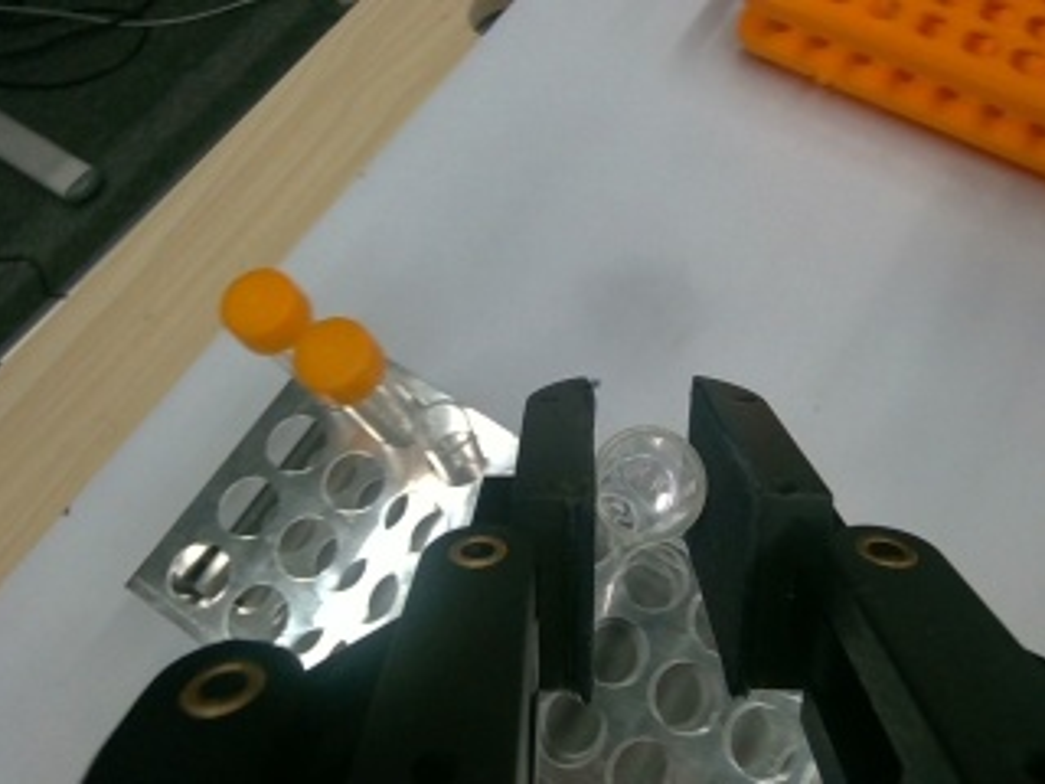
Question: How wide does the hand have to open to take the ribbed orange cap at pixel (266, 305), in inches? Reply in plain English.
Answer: From the image, the width of the ribbed orange cap at pixel (266, 305) is estimated at 1 in.

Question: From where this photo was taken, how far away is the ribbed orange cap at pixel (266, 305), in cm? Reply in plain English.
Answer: The estimated depth of the ribbed orange cap at pixel (266, 305) from the camera is 18 cm.

